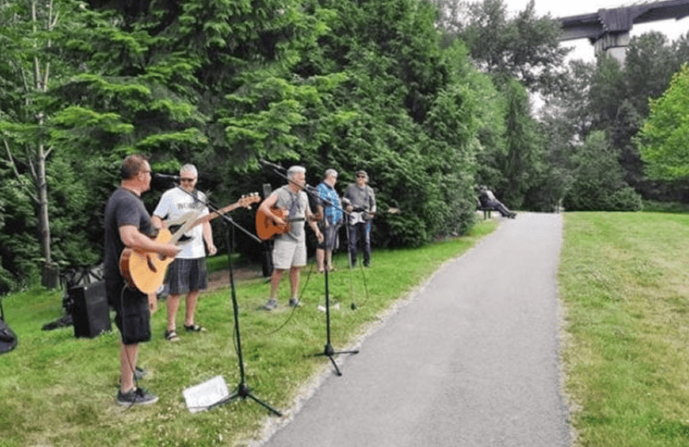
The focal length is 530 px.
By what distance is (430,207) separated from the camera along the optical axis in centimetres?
1449

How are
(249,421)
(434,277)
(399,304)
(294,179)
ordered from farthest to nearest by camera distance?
(434,277) > (399,304) > (294,179) > (249,421)

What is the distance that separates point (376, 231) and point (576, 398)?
9790 mm

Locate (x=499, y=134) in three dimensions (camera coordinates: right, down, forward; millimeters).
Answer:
(9804, -5602, 33719)

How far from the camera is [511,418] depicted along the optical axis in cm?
448

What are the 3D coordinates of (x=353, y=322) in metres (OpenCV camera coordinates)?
(0.13, 1.38, 7.43)

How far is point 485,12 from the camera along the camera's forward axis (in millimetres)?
50688

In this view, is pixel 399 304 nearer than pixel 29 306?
Yes

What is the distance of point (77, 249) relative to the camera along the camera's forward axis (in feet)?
59.8

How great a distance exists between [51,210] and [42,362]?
13085 mm

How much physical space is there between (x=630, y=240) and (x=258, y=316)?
11.9 metres

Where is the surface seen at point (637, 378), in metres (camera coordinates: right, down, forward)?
(2.87, 1.51, 5.24)

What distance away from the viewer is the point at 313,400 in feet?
16.3

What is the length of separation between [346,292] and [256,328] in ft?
7.73

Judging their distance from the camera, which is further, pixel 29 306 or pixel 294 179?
pixel 29 306

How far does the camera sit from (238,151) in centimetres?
958

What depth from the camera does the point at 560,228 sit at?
1859 cm

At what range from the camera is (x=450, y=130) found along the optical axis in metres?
16.0

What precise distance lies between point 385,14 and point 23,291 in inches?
536

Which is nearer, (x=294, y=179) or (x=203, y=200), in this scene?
(x=203, y=200)

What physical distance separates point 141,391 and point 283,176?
2.51 meters

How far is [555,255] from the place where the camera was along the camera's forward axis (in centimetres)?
1276

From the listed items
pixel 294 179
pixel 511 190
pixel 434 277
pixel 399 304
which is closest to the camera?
pixel 294 179
